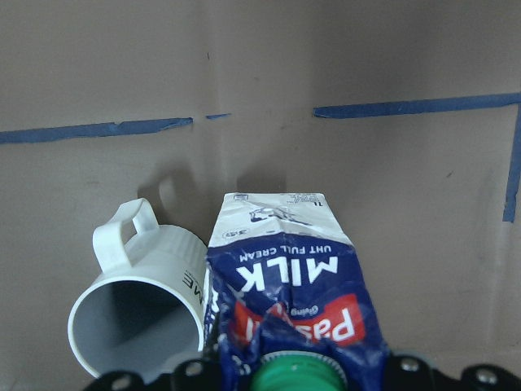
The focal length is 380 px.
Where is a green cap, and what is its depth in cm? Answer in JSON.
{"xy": [295, 377], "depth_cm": 11.7}
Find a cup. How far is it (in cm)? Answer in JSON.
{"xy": [142, 313], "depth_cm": 30.2}
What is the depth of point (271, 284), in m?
0.155
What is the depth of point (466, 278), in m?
0.334
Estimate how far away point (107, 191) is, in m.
0.296
